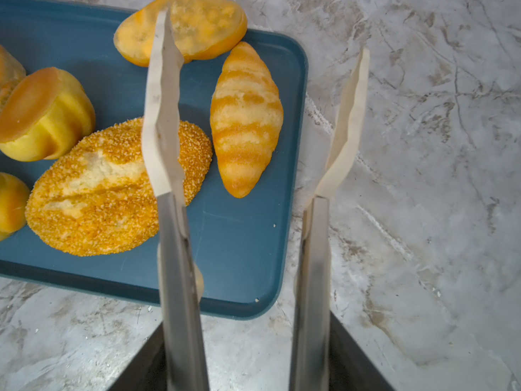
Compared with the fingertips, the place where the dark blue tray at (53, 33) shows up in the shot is higher.
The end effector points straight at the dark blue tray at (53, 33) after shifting 0.216 meters left and 0.110 meters up.
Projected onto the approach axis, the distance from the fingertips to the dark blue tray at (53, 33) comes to 0.251 meters.
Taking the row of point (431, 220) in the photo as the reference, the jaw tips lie below it.
